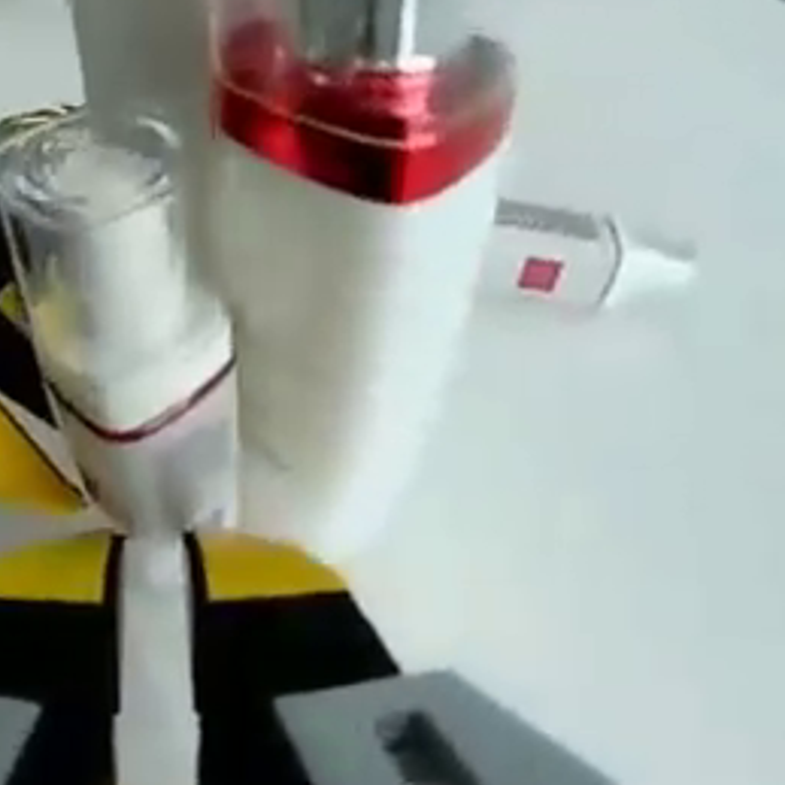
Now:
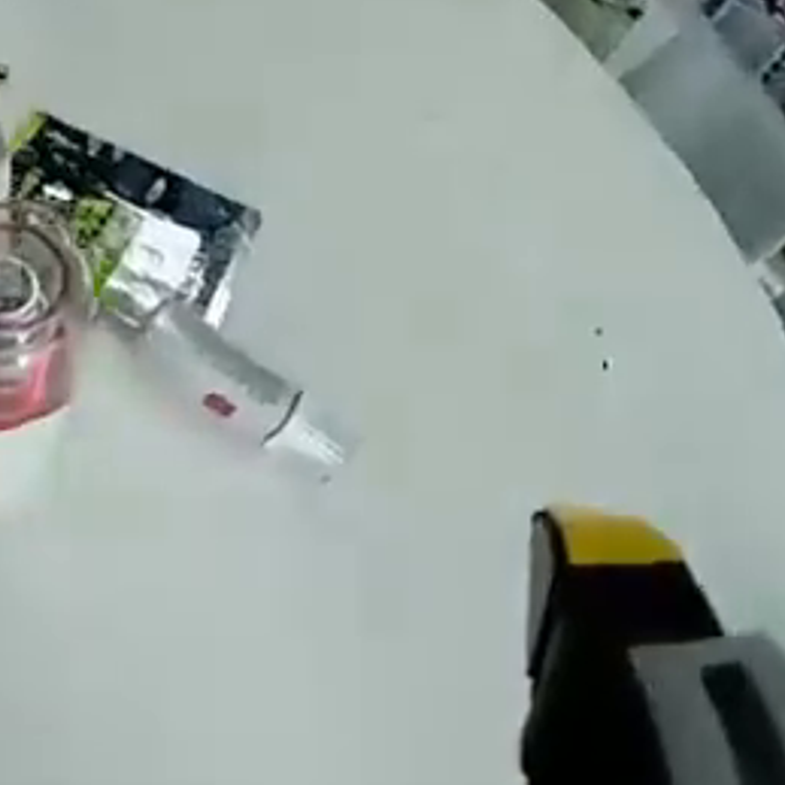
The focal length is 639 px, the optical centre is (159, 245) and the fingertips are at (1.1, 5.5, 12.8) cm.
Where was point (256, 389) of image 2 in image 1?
[570, 231]
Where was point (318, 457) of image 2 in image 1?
[667, 281]
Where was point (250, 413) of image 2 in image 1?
[576, 268]
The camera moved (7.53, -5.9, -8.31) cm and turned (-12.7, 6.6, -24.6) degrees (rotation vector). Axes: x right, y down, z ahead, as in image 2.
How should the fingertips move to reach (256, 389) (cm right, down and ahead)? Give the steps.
Same point in image 1: (570, 231)
Lens distortion: too large to triangulate
Estimated depth ~ 29.0 cm
Right of the camera ~ 4.5 cm
Down from the camera ~ 6.7 cm
From the fingertips = (right, down, depth) - fingertips = (4.5, 6.7, 29.0) - (1.1, 5.5, 12.8) = (3.4, 1.2, 16.2) cm
Between the fingers? no
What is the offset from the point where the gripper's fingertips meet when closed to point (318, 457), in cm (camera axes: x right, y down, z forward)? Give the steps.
Same point in image 1: (667, 281)
Lens distortion: too large to triangulate
Estimated depth ~ 29.4 cm
Right of the camera ~ 7.8 cm
Down from the camera ~ 10.4 cm
From the fingertips = (right, down, depth) - fingertips = (7.8, 10.4, 29.4) - (1.1, 5.5, 12.8) = (6.7, 4.9, 16.6) cm
Between the fingers? no
